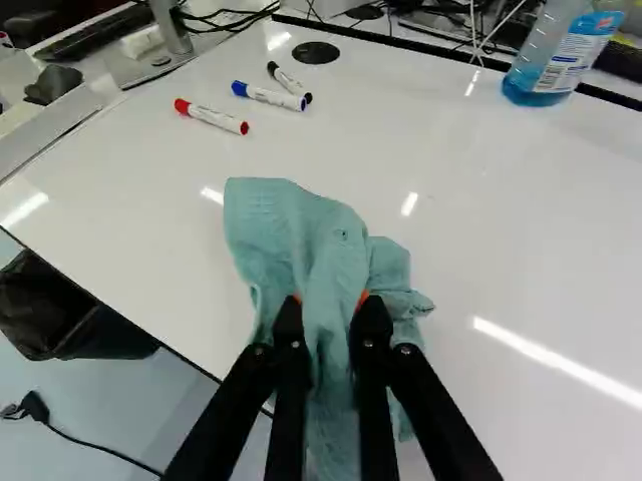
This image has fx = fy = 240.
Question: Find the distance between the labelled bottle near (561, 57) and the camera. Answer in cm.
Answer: I'd estimate 30.0 centimeters.

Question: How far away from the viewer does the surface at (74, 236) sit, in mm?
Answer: Close to 240 millimeters.

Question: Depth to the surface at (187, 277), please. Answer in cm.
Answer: Roughly 21.8 centimeters.

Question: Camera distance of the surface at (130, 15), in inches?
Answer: The camera is 24.5 inches from the surface at (130, 15).

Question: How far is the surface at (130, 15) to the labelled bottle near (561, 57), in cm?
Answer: Just about 98.9 centimeters.

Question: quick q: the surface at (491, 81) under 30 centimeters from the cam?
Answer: no

